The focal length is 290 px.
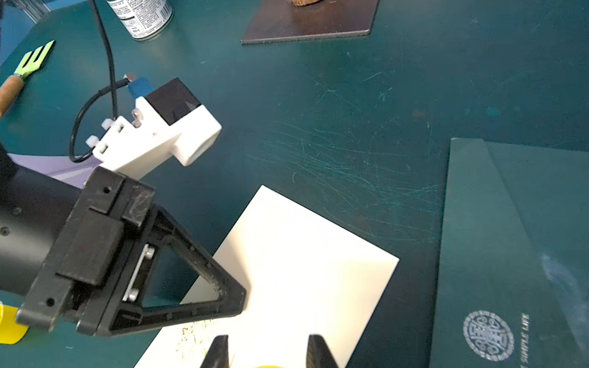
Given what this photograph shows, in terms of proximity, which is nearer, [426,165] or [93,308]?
[93,308]

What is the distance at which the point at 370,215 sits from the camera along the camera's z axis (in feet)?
0.686

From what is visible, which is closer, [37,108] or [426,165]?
[426,165]

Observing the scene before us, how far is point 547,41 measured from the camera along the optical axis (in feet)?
0.819

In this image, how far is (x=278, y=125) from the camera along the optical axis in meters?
0.272

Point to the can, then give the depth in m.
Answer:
(138, 0), 0.383 m

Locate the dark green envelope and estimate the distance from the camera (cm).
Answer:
(546, 224), 18.4 cm

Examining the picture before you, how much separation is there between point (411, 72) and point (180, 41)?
0.304 meters

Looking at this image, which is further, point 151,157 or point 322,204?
point 322,204

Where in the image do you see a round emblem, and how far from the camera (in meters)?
[488, 335], 0.162 meters

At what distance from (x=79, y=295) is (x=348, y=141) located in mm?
203

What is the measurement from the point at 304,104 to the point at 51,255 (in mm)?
223

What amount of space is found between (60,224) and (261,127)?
0.597ft

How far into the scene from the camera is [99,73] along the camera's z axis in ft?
1.341

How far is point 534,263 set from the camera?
0.175 meters

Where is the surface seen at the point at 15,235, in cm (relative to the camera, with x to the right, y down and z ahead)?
(-12.5, 2.1, 11.6)

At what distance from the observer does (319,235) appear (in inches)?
8.21

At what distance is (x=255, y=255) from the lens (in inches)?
8.33

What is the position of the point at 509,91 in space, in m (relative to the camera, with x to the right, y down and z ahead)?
(0.154, -0.063, 0.235)

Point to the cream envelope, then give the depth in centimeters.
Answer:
(293, 270), 20.0 centimeters

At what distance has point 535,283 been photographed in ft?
0.559
